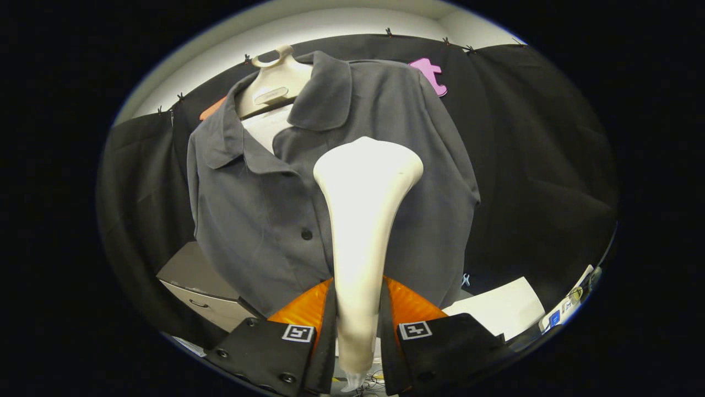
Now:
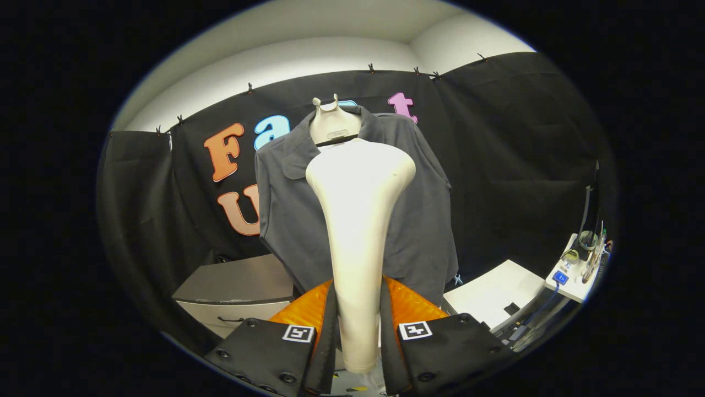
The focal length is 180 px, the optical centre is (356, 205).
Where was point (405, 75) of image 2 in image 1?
[431, 44]
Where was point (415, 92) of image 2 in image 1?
[444, 62]
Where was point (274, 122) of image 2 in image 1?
hidden
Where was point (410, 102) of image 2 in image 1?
[437, 70]
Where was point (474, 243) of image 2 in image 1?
[493, 249]
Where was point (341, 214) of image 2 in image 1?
moved
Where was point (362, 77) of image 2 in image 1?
[376, 41]
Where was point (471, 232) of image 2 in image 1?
[492, 235]
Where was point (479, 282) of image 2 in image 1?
[483, 302]
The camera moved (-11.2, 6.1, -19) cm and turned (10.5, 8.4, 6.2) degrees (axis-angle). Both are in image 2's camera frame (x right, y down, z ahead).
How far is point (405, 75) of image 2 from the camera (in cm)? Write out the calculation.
Same point in image 1: (431, 44)
Lens distortion: too large to triangulate
Depth by eye ≈ 102.1 cm
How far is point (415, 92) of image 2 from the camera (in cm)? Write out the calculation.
Same point in image 1: (444, 62)
Lens distortion: too large to triangulate
Depth by eye ≈ 104.9 cm
